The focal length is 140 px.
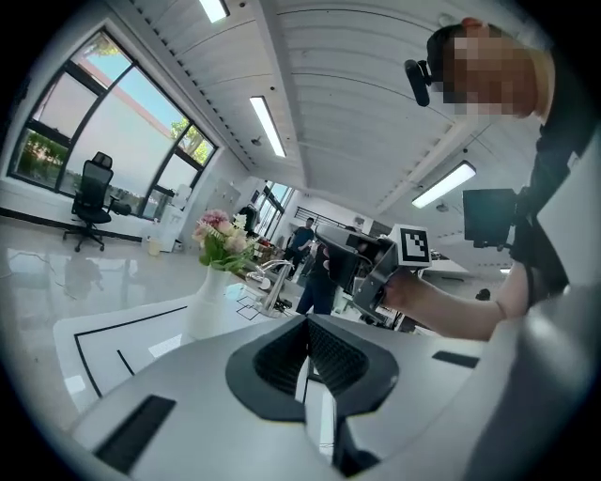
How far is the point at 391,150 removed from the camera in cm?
162.0

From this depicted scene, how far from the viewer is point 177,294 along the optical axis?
137.0 centimetres

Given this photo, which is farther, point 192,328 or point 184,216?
point 184,216

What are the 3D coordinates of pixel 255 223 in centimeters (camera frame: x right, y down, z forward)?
(-149.3, -62.9, 436.9)

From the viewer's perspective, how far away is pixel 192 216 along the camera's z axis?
2.60 meters

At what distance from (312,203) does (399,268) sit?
15.542 feet

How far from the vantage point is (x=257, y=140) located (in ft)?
6.89

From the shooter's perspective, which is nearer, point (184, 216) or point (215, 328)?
point (215, 328)

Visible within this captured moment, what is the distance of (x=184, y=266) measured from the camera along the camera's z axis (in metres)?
2.07

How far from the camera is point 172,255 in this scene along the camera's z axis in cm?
216.1

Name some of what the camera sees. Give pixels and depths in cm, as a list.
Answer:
- vase (208,303): 29.7 cm

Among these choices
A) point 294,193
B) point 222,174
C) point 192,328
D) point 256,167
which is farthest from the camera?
point 294,193

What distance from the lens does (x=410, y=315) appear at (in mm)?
193

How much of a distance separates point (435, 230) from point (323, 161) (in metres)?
3.22

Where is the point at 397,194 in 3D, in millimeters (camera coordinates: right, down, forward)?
(1742, -882, 2254)

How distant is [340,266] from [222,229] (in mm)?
255

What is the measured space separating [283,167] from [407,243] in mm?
3922

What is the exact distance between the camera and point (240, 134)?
2606mm
